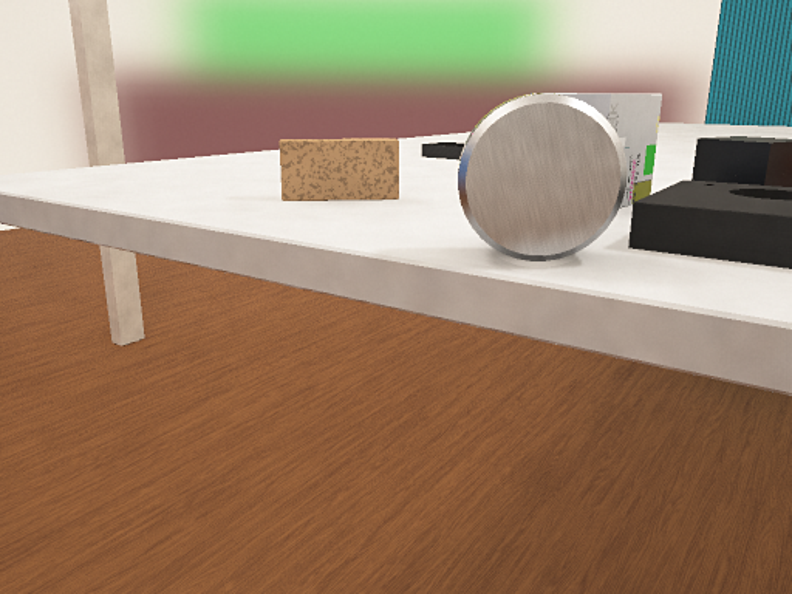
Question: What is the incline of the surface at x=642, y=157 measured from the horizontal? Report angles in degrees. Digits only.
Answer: 90

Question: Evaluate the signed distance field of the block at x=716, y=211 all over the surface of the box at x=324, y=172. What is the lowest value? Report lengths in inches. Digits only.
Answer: 8.2

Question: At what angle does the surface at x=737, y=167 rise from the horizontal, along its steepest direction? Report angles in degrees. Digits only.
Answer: 90

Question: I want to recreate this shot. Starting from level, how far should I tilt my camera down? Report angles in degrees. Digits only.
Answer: 17

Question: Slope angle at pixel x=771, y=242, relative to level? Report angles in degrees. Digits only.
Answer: 90

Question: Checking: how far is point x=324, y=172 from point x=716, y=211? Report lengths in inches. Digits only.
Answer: 11.8

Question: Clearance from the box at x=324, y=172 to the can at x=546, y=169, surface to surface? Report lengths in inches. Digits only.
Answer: 7.1

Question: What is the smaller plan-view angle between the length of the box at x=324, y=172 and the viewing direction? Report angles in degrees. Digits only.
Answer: 83

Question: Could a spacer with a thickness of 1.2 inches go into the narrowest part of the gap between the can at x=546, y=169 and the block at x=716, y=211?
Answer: no

